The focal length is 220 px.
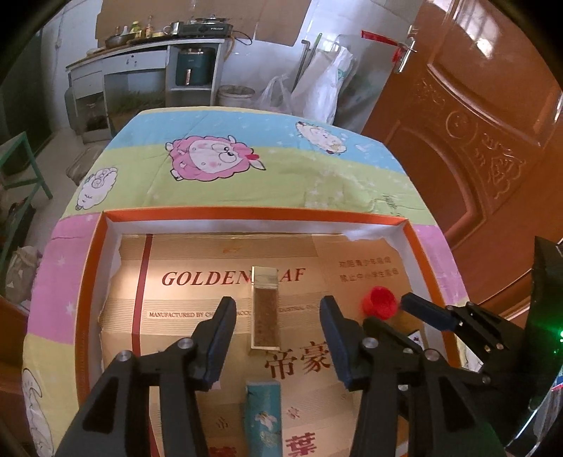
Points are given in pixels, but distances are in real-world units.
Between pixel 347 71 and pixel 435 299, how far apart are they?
1.383 m

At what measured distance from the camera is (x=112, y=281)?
5.19 inches

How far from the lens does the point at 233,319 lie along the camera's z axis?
0.367ft

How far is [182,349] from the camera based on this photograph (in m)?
0.071

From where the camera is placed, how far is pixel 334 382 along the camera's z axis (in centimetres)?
13.1

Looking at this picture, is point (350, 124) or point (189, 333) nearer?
point (189, 333)

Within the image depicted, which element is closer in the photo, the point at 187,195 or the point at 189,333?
the point at 189,333

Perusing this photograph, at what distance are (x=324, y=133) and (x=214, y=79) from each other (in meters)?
1.173

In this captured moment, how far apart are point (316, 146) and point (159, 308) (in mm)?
312

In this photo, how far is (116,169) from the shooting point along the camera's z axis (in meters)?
0.200

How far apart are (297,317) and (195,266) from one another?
8.7 cm

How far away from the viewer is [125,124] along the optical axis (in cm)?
109.7

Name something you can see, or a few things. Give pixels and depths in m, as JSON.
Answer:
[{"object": "teal box", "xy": [263, 418], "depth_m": 0.099}, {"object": "gold box", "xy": [265, 311], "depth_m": 0.130}, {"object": "orange-rimmed tray", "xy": [246, 213], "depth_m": 0.167}]

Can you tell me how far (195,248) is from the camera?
0.547 feet

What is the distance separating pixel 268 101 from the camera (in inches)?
36.17

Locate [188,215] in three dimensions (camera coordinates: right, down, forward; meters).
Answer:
(-0.071, -0.024, 0.156)

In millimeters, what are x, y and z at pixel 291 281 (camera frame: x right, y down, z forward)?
(10, 28, 170)
